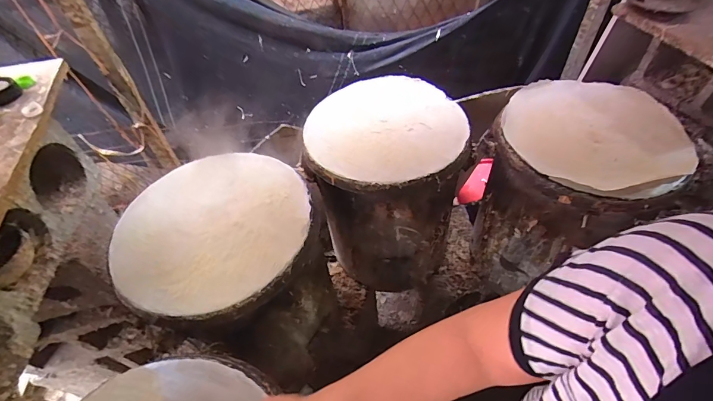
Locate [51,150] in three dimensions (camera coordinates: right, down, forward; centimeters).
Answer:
(-63.5, -10.4, 79.4)

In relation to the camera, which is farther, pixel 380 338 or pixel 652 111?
pixel 380 338

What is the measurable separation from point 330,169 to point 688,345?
2.155 feet

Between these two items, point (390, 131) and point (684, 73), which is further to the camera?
point (684, 73)

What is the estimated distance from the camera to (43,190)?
82.7cm

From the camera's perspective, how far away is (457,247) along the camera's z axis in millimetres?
1200

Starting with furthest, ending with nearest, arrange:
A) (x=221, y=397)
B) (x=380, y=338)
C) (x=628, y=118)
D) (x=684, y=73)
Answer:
(x=380, y=338) > (x=684, y=73) > (x=628, y=118) > (x=221, y=397)

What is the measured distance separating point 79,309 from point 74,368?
0.331 m

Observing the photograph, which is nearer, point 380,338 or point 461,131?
point 461,131

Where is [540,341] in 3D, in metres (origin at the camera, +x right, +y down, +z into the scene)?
(0.153, 0.117, 0.300)

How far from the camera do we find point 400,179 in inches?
29.77

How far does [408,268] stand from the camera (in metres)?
1.018

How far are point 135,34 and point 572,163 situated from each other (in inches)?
56.04

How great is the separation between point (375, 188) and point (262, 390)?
418 millimetres

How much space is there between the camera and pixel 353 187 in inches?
30.38

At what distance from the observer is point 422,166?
783mm

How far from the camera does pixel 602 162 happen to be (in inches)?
29.39

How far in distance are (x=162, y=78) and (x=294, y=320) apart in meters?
1.126

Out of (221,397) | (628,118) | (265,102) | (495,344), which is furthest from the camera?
(265,102)

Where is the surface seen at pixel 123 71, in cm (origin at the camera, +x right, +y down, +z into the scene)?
(-61.9, -34.2, 101.3)

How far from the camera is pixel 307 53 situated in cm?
145.0

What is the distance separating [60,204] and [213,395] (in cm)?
60.6

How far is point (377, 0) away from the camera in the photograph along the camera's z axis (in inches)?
58.80
